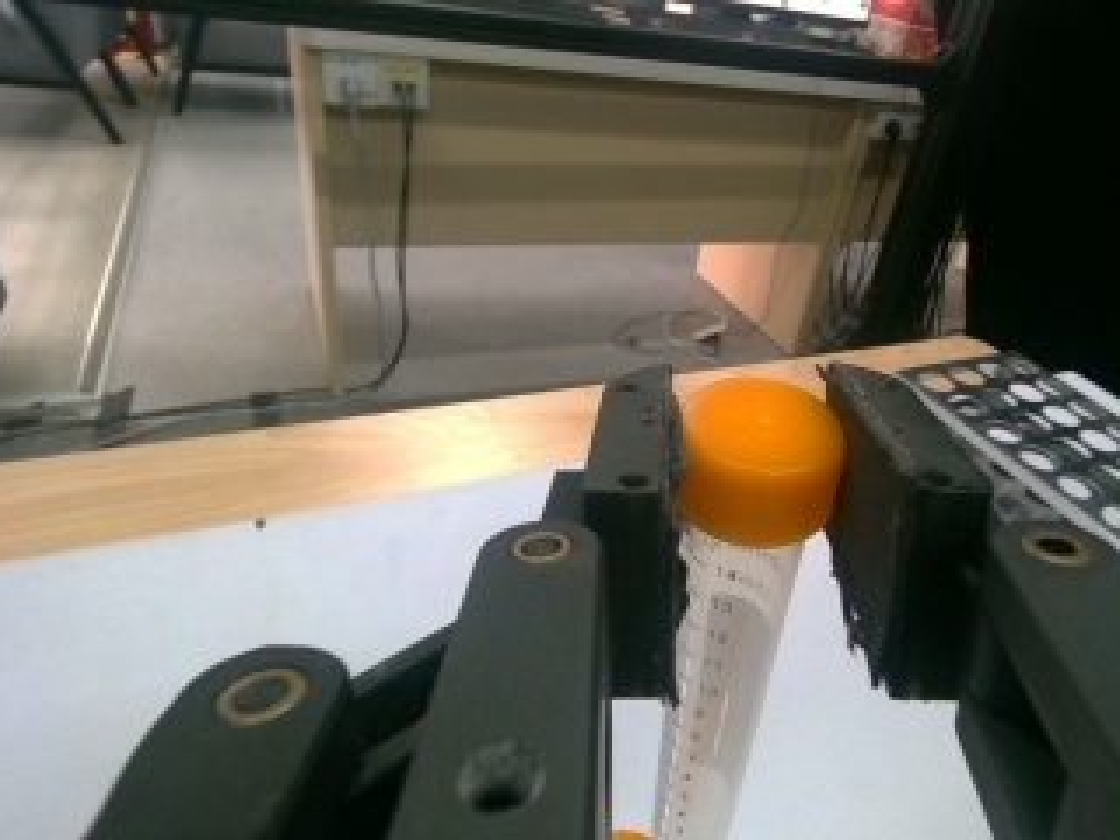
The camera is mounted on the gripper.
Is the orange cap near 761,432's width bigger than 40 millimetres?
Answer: no
